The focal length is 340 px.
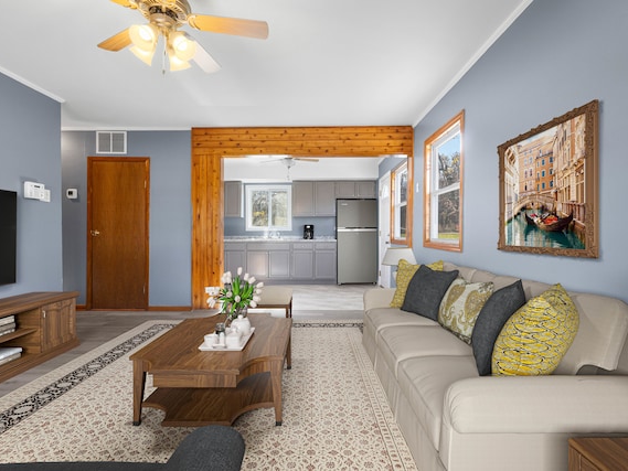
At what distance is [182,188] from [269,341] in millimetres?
3370

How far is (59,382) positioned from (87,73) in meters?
2.75

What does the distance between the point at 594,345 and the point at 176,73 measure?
12.0ft

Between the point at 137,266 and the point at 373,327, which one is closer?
the point at 373,327

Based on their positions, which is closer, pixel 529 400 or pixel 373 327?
pixel 529 400

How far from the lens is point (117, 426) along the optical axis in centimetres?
196

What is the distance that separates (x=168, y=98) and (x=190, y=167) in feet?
3.89

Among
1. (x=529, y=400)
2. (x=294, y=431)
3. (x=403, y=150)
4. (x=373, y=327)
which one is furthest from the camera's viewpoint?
(x=403, y=150)

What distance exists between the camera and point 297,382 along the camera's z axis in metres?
2.53

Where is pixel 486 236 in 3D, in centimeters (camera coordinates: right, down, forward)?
(141, 1, 281)

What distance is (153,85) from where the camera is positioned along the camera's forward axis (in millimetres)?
3477

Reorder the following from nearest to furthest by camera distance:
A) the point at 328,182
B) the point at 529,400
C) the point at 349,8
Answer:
1. the point at 529,400
2. the point at 349,8
3. the point at 328,182

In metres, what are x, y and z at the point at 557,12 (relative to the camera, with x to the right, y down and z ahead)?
(1.41, -1.29, 1.98)

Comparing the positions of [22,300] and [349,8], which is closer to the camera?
[349,8]

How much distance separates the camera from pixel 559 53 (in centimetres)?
197

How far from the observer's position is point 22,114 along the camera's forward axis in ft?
10.9

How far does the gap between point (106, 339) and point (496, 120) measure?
4.23m

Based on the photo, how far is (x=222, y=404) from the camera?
6.57 ft

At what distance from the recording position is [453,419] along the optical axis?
124 cm

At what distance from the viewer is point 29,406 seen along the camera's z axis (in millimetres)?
2182

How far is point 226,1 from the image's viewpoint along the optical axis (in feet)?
7.31

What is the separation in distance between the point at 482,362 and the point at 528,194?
1.21m

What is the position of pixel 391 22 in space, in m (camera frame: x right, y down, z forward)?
(0.56, -1.53, 2.45)
